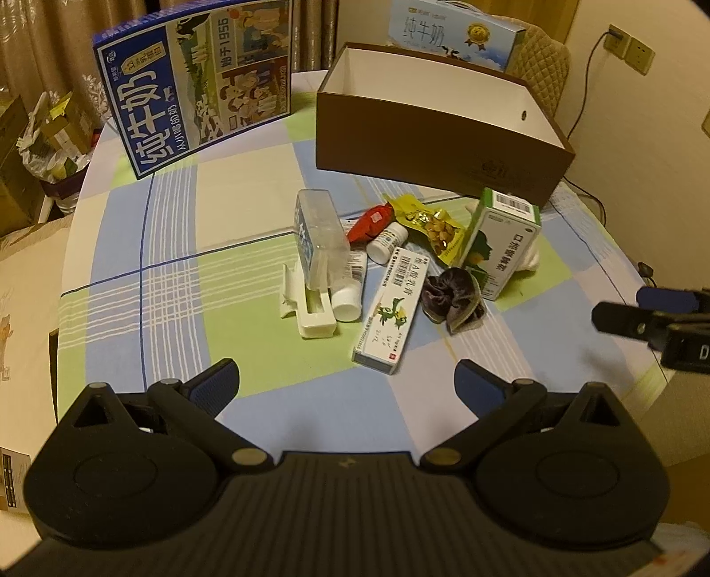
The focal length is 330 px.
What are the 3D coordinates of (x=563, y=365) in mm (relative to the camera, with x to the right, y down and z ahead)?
(238, 92, 297)

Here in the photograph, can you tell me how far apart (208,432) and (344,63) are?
0.587 meters

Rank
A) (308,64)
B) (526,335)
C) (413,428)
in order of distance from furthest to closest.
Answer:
(308,64) > (526,335) > (413,428)

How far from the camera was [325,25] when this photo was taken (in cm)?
116.0

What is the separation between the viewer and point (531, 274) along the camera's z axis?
36.6 cm

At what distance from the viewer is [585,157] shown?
2.612 feet

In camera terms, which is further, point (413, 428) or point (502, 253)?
point (502, 253)

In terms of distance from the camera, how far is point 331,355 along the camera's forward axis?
0.972 ft

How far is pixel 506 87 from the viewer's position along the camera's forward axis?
0.482 metres

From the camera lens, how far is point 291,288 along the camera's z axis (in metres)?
0.312

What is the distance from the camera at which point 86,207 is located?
37.3 cm

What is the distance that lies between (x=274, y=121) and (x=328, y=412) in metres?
0.461

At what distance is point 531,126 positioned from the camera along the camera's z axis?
0.458m

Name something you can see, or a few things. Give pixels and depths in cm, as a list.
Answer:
- checked tablecloth (187, 249): 35.2 cm

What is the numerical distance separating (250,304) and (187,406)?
9.82 inches

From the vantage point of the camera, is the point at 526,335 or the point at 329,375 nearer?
the point at 329,375

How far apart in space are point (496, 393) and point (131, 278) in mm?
376

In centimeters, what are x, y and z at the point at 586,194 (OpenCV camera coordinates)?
(77.8, -28.3, 83.7)
